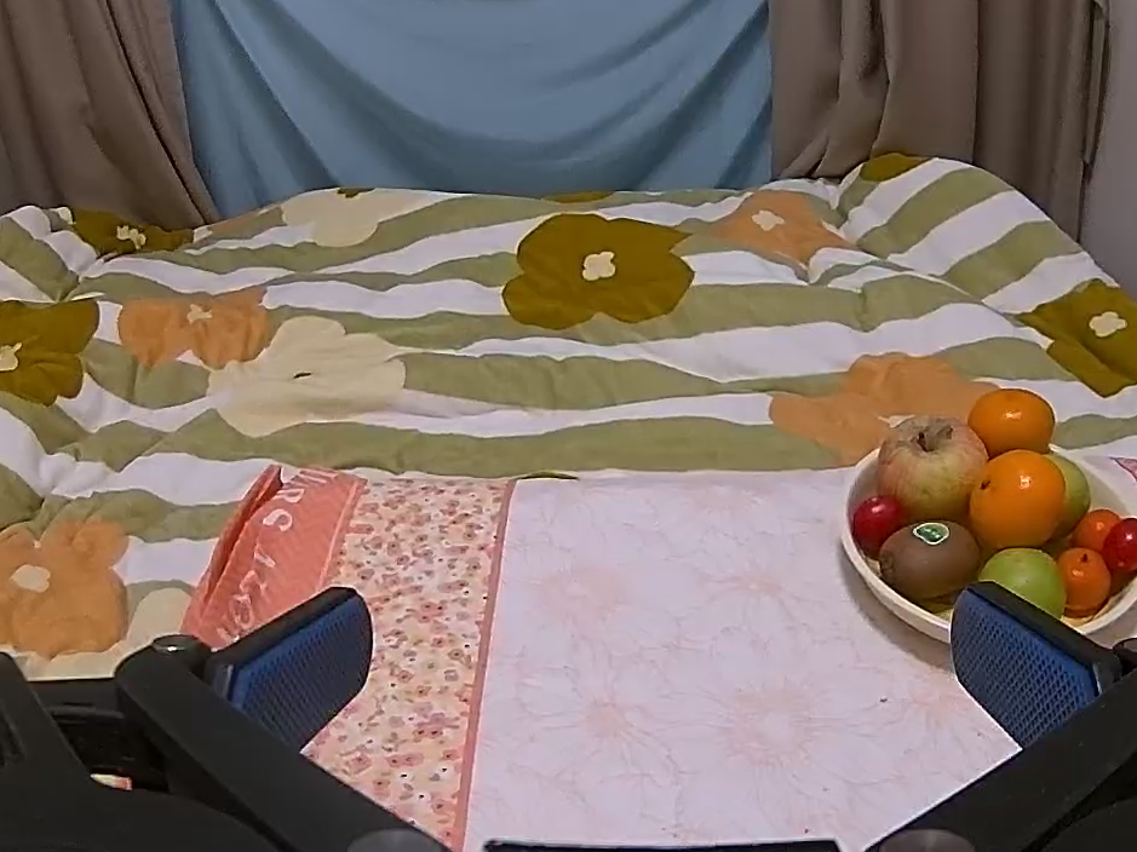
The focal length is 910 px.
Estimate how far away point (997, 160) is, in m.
1.603
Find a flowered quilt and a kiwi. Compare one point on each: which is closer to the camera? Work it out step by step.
Flowered quilt: pixel (115, 375), depth: about 102.7 cm
Kiwi: pixel (929, 562), depth: about 48.5 cm
Depths: 48.5 < 102.7
Closer to the camera: kiwi
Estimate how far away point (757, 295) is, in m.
1.119
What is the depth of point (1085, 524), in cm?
50.8
